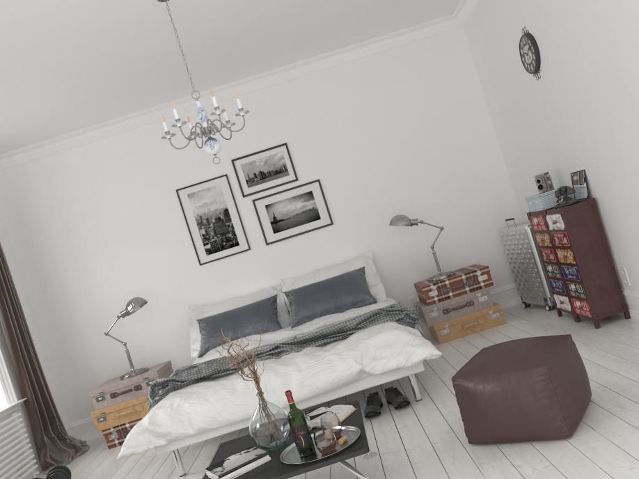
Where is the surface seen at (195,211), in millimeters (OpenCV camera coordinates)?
(-1262, -287, 6349)

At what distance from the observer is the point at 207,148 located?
397 centimetres

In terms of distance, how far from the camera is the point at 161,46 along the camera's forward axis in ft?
15.7

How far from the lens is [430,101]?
6.34 meters

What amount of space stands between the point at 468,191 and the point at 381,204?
91 cm

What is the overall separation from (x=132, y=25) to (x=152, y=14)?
18 cm

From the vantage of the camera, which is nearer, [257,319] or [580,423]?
[580,423]

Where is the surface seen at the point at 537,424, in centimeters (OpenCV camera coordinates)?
(102, 87, 286)

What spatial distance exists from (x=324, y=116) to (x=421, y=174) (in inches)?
45.8

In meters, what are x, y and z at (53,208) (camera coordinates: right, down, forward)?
(-2.71, -0.31, 6.37)

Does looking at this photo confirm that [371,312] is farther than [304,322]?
No

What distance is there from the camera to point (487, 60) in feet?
19.4

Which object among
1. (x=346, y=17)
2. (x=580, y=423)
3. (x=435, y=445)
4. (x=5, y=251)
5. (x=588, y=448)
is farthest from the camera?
(x=5, y=251)

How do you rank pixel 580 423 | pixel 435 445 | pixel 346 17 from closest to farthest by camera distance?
pixel 580 423 < pixel 435 445 < pixel 346 17

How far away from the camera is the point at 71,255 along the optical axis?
636 cm

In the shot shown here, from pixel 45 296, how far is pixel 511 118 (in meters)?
4.94

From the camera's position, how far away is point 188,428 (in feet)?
13.1

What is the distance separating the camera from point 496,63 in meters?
5.70

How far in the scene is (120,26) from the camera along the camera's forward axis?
424cm

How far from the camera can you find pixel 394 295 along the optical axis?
20.8 ft

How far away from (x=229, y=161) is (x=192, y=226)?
0.77 meters

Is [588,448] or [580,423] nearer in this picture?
[588,448]

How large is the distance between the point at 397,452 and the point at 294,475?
0.89 meters
